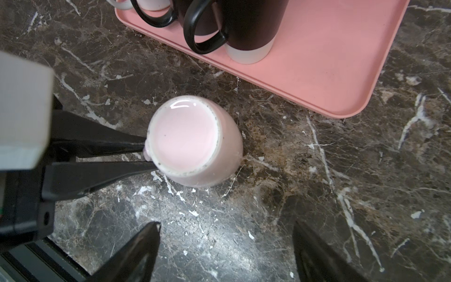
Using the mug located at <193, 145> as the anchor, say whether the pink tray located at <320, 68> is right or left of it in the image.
right
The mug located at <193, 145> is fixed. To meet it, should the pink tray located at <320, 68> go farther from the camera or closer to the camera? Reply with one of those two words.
closer
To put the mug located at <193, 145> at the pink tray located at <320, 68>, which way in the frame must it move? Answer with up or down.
up
